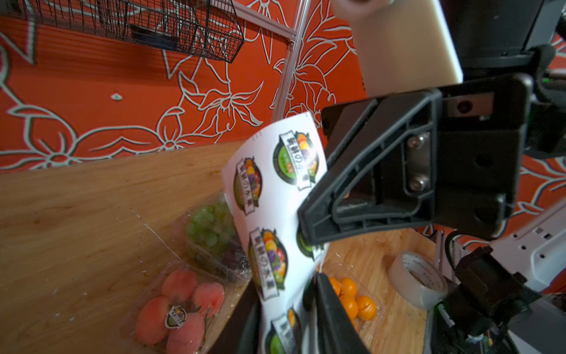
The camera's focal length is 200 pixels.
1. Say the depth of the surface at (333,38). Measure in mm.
Looks like 717 mm.
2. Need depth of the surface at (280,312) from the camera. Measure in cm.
7.3 cm, roughly.
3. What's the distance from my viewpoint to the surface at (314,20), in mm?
744 mm.
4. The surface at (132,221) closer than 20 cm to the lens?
no
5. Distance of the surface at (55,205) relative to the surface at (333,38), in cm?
Around 85.3 cm.
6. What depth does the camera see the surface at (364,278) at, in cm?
It's about 40.4 cm away.
